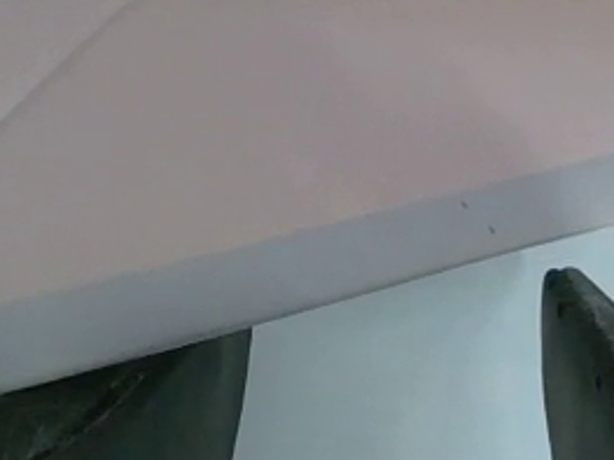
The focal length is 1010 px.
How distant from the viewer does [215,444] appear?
132 millimetres

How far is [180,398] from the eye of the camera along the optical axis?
112mm

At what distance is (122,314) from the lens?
110mm

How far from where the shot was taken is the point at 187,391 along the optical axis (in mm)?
115

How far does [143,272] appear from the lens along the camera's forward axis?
112 millimetres

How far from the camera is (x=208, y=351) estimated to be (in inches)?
4.87

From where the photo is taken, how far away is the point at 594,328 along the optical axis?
0.373 feet

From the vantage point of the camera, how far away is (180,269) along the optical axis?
113 mm

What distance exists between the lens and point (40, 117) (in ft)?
0.433

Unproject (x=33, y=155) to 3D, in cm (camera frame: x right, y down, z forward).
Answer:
(-3.2, -0.9, 12.6)
